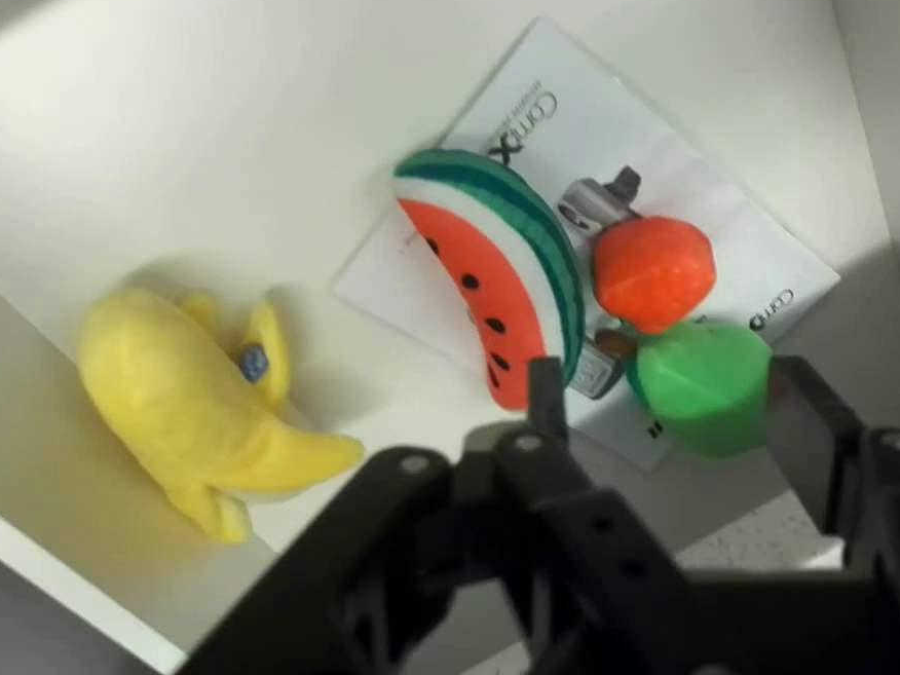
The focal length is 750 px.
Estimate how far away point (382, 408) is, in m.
0.365
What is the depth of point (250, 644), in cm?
8.3
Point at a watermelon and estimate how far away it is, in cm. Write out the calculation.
Location: (485, 221)
Edge pixels: (457, 286), (564, 235)
Apparent size = sqrt((564 - 457)^2 + (286 - 235)^2) = 119 px
Physical size: about 4.8 cm
Distance = focal length * physical size / apparent size = 750 * 4.8 / 119 = 30.3 cm
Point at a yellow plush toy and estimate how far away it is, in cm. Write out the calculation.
Location: (188, 401)
Edge pixels: (138, 290), (276, 492)
Apparent size = sqrt((276 - 138)^2 + (492 - 290)^2) = 245 px
Physical size: about 9.7 cm
Distance = focal length * physical size / apparent size = 750 * 9.7 / 245 = 29.7 cm
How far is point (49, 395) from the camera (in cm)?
30.2
